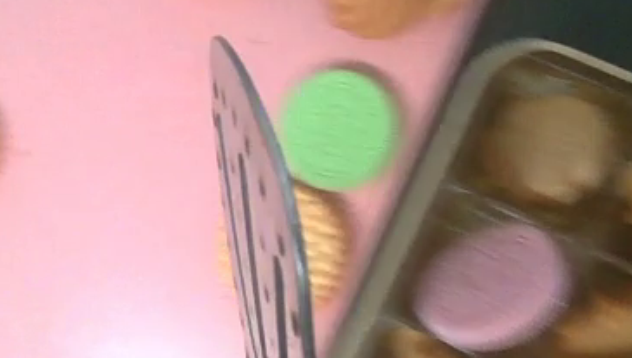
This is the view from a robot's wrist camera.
Give me the depth of the point at (179,47). [inches] Format: JSON -> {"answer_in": 11.5}
What's nearer the camera in this picture, the point at (440,14) or the point at (44,287)? Format: JSON -> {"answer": "point at (440,14)"}
What's the straight distance from the point at (196,249) over to the point at (179,47)? [inches] Format: JSON -> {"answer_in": 3.1}
What's the camera depth reading for the point at (412,37)? [inches] Format: JSON -> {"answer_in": 10.6}
What is the depth value of the point at (295,97)? [inches] Format: JSON -> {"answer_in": 10.8}
